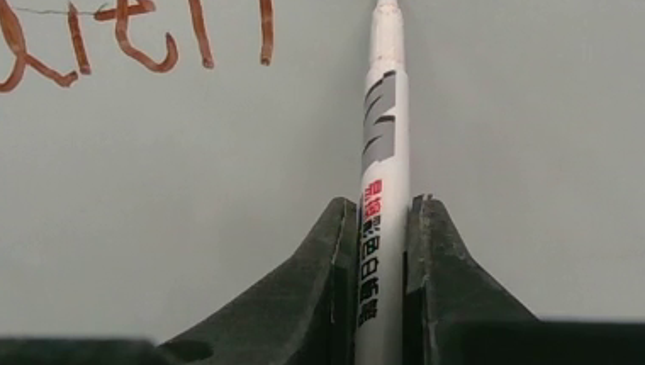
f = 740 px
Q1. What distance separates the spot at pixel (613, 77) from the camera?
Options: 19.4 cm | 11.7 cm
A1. 19.4 cm

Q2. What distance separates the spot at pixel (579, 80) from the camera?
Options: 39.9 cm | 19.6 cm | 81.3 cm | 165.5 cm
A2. 19.6 cm

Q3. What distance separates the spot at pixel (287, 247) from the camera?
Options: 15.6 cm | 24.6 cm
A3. 24.6 cm

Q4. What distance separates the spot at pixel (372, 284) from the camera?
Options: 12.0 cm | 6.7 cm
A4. 12.0 cm

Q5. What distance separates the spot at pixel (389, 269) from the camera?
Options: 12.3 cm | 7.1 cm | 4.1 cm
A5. 12.3 cm

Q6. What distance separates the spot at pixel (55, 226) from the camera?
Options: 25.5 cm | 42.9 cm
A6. 25.5 cm

